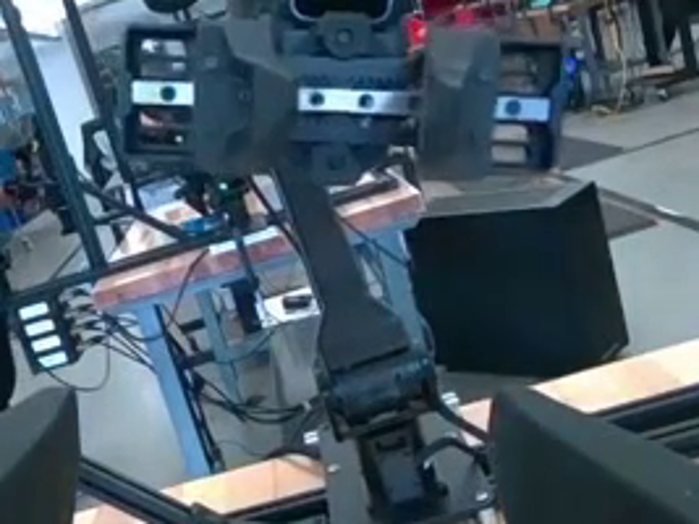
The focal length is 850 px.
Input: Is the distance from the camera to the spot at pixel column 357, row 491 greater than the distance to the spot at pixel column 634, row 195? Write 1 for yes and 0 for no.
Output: 0
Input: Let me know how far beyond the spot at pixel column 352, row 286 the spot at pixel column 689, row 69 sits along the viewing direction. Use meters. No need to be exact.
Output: 5.19m
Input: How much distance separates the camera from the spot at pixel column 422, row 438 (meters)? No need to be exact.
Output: 0.68m
